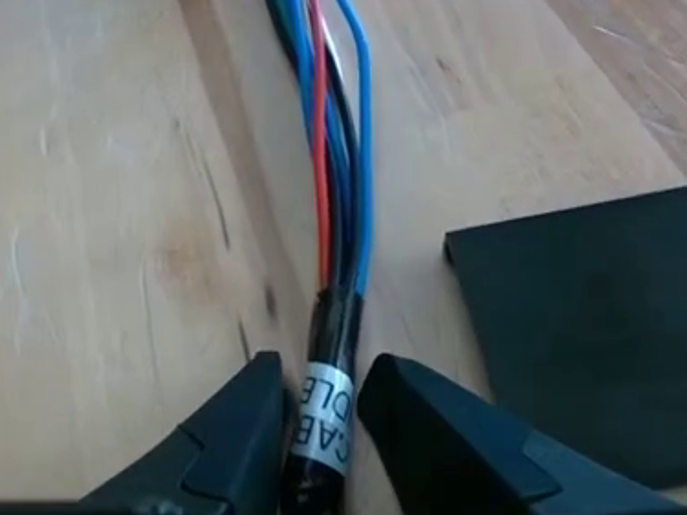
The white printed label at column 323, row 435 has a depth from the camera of 4 in.
